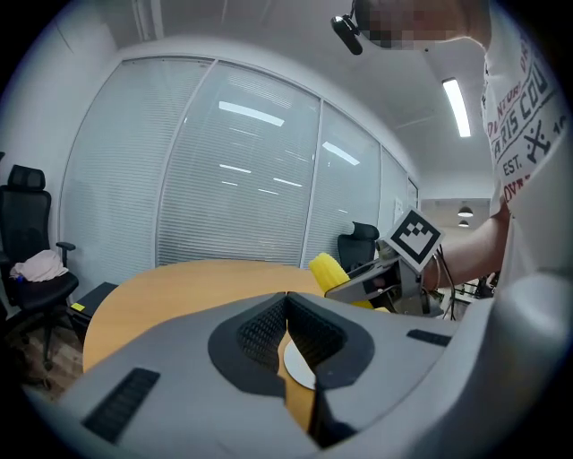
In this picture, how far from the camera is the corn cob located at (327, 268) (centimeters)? about 21.7 cm
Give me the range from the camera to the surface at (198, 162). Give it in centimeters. about 74.7 cm
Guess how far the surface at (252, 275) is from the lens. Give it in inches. about 26.0 in
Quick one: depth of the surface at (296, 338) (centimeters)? about 7.9 cm
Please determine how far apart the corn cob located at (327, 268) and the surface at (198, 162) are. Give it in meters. about 0.970 m
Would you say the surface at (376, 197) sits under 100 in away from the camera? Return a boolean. true
